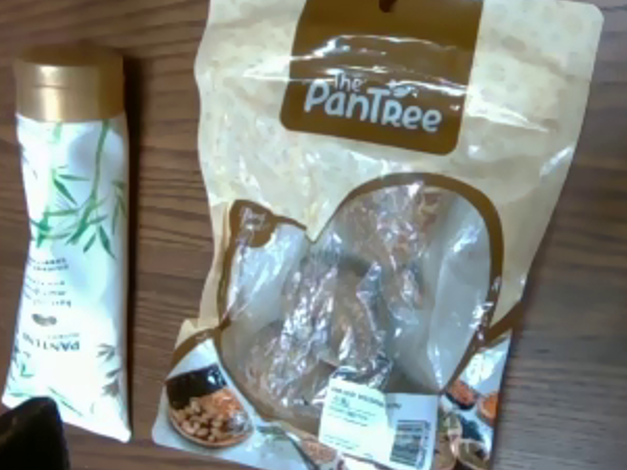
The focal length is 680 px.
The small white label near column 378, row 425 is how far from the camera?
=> roughly 28 centimeters
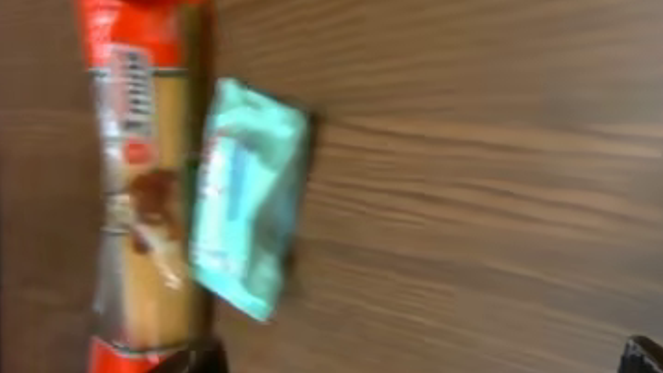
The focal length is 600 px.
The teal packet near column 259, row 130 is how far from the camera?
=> roughly 34 centimeters
